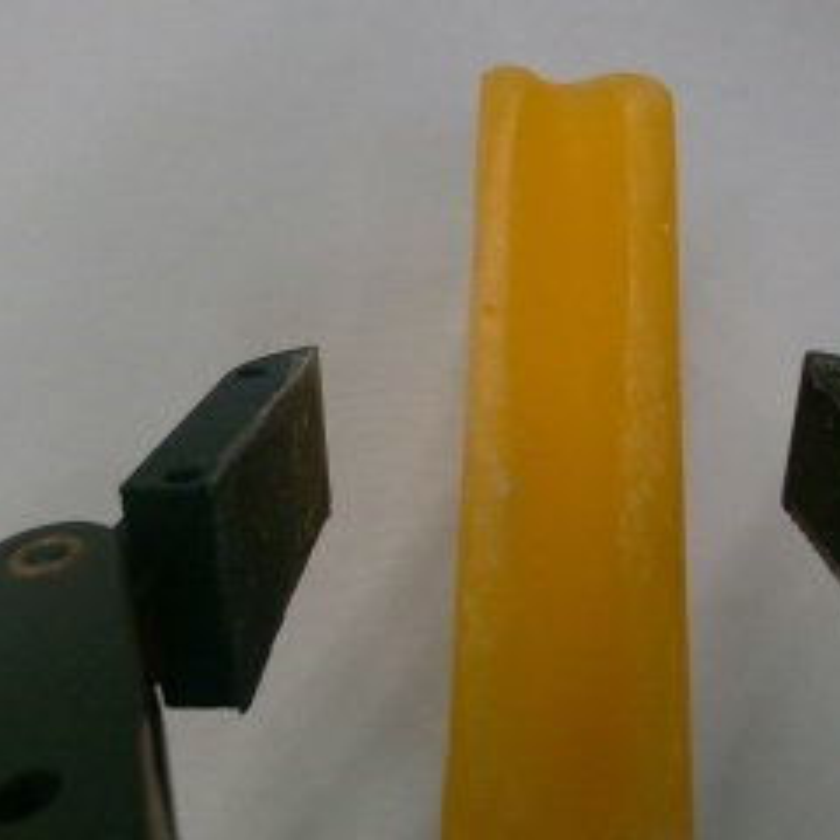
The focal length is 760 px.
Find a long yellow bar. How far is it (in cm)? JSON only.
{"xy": [568, 729], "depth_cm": 9.2}
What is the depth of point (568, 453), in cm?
10.1
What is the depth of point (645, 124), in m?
0.12
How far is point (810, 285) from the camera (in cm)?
18.0
